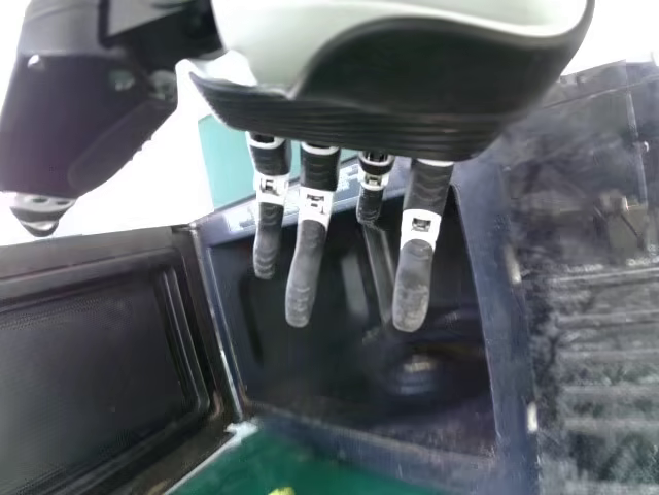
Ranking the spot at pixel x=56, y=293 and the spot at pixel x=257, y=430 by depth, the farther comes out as the spot at pixel x=257, y=430.
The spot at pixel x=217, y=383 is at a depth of 40.7cm.
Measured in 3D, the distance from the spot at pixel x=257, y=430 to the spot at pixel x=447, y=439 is 24.7cm.
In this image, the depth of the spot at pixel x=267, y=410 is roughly 38.0cm.
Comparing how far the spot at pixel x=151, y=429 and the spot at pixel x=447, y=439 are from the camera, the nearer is the spot at pixel x=447, y=439.
